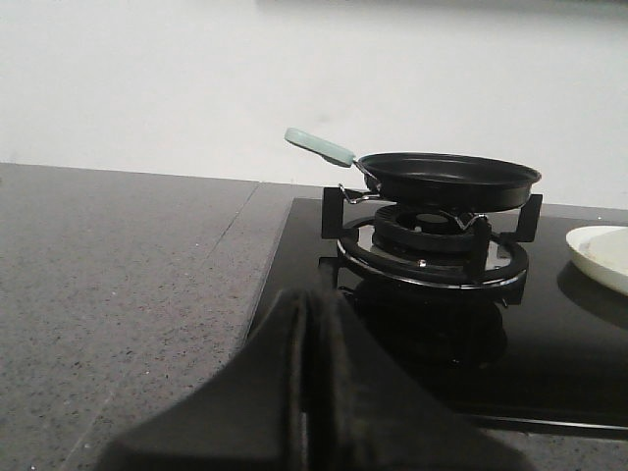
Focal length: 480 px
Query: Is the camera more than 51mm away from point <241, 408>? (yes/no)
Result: Yes.
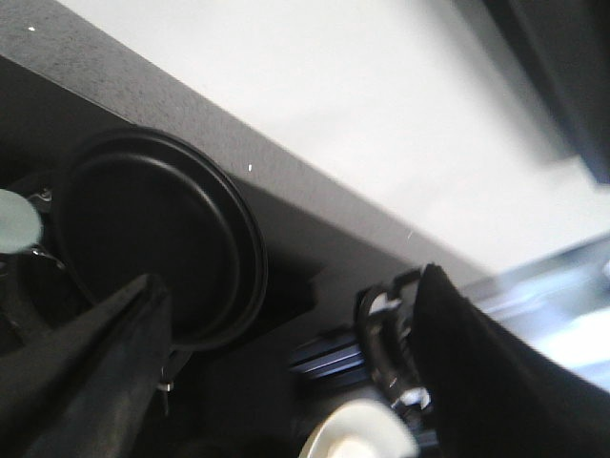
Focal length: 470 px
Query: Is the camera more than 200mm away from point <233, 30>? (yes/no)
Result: Yes.
